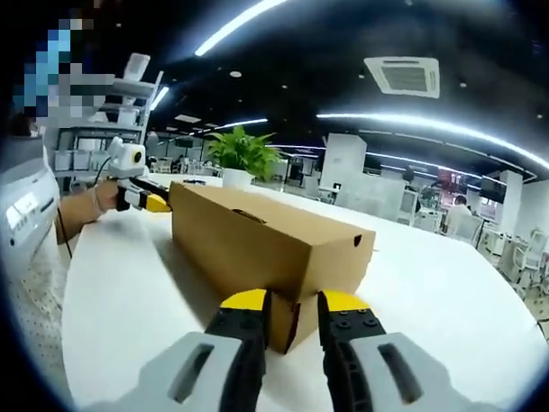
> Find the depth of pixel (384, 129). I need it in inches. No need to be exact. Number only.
147
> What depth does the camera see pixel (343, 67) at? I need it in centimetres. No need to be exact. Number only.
205
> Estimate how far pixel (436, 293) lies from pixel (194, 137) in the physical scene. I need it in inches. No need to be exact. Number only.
241
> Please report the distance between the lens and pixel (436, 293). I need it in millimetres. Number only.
208
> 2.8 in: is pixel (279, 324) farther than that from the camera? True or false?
true
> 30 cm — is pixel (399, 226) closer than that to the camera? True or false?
false
